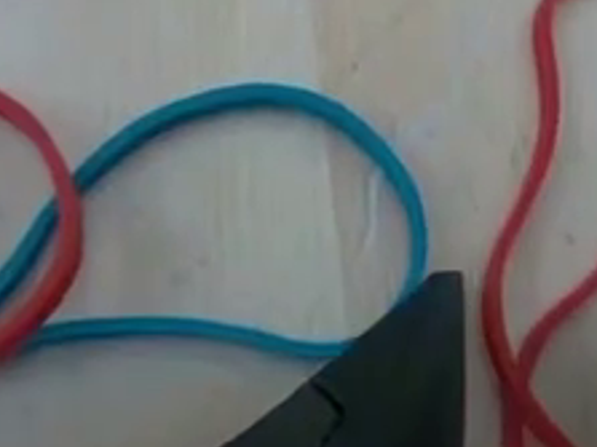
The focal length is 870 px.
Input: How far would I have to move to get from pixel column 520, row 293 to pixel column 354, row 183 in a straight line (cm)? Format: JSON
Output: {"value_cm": 2.6}
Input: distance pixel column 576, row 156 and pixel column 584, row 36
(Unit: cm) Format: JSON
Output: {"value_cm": 1.9}
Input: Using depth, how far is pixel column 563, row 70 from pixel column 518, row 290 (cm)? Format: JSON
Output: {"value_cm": 3.3}
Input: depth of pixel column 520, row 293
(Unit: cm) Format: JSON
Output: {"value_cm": 11.0}
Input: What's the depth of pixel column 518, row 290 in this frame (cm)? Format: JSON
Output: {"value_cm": 11.0}
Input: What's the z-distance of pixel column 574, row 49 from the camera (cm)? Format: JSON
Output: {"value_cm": 11.9}
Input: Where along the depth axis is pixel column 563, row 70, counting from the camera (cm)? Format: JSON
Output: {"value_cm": 11.8}
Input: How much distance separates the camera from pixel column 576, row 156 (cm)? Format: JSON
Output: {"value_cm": 11.5}
